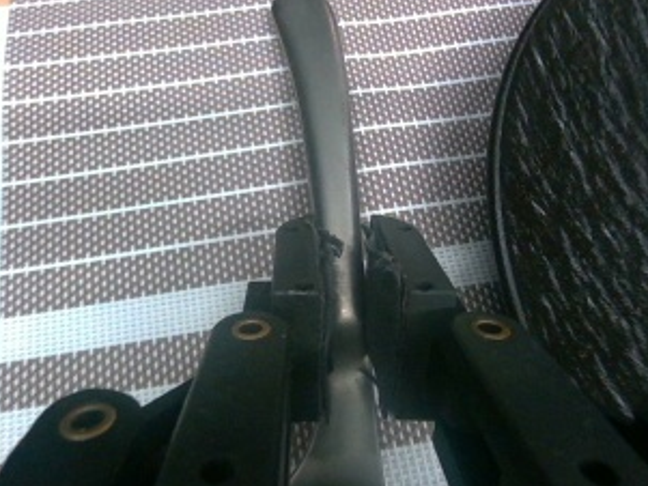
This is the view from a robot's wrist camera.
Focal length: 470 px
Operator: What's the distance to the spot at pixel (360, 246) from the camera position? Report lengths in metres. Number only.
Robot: 0.100
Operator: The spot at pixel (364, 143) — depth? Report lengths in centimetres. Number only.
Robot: 13.3
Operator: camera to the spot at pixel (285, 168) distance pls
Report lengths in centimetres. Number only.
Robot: 12.9
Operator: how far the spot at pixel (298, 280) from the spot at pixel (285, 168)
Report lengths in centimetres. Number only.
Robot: 5.7
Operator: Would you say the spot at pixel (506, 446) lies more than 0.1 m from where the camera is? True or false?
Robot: False
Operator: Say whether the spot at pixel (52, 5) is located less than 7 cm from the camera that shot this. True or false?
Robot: False
